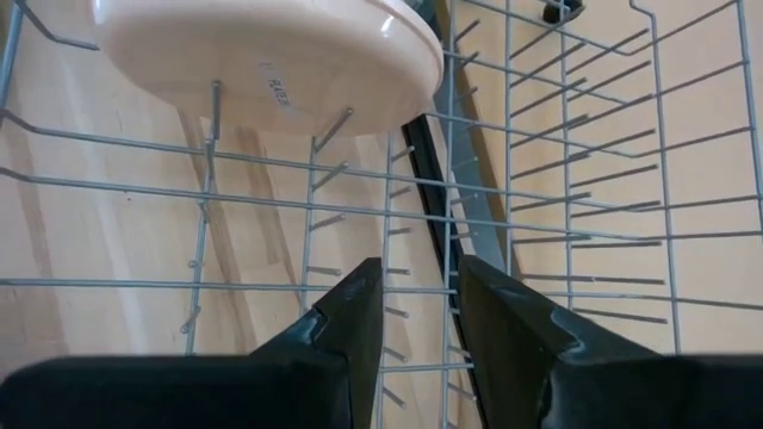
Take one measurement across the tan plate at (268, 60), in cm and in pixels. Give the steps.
Real size ≈ 15.9 cm
Edge pixels: (118, 68), (444, 68)
Apparent size = 444 − 118 = 326 px
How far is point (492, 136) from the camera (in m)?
0.428
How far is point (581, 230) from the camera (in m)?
0.451
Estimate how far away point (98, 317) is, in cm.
28.6
